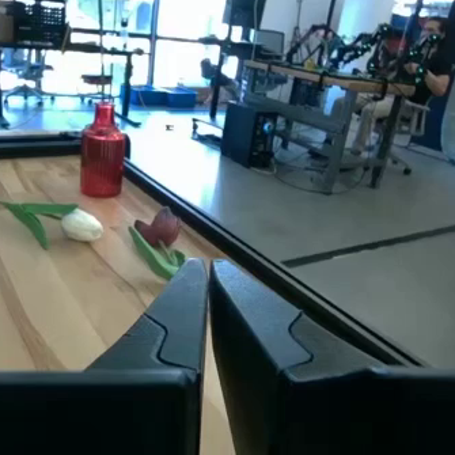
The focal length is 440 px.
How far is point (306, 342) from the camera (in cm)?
6.5
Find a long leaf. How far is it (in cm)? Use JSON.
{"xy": [159, 265], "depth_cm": 44.1}
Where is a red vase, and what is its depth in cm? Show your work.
Position in the image: (102, 144)
Endpoints: (101, 196), (105, 103)
Apparent size = √((105 − 101)² + (196 − 103)²) = 93 px
Actual size ≈ 12.8 cm
Distance from the camera = focal length × actual size ÷ apparent size = 440 × 12.8 ÷ 93 = 60.6 cm
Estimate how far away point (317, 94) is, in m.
3.678
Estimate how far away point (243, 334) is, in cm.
7.5
